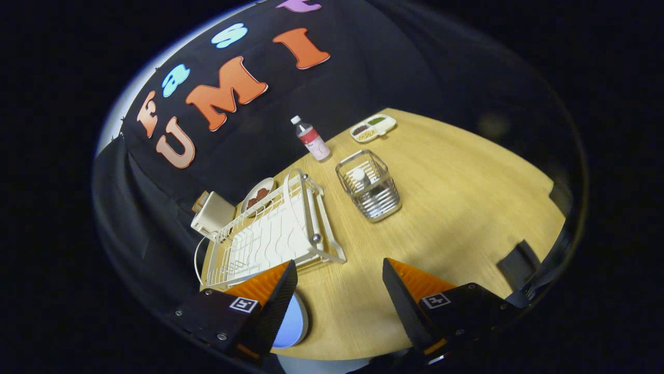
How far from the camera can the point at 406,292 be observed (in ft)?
0.267

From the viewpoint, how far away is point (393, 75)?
1.735 ft

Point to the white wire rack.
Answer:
(269, 233)

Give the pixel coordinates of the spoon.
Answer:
(358, 175)

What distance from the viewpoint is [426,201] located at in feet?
0.830

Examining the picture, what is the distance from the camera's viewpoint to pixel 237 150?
664 millimetres

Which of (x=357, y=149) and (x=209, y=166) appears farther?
(x=209, y=166)

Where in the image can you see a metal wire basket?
(369,194)

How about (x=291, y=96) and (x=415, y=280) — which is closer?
(x=415, y=280)

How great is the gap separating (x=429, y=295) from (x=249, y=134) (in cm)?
79.9

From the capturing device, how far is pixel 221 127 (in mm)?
568

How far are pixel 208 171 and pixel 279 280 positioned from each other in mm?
878

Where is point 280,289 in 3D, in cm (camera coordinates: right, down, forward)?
(-3.8, 7.4, 9.4)

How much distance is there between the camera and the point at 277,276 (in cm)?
11.0

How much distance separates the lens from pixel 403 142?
0.412 meters

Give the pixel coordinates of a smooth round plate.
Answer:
(291, 324)

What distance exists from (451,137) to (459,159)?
0.103m

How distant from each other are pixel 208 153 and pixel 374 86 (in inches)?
33.31

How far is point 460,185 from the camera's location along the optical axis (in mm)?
234

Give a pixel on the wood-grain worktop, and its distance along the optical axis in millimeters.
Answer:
(457, 208), 212 millimeters

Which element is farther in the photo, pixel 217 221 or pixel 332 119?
pixel 332 119

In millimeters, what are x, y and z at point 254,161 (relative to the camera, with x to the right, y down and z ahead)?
(-386, -175, 720)
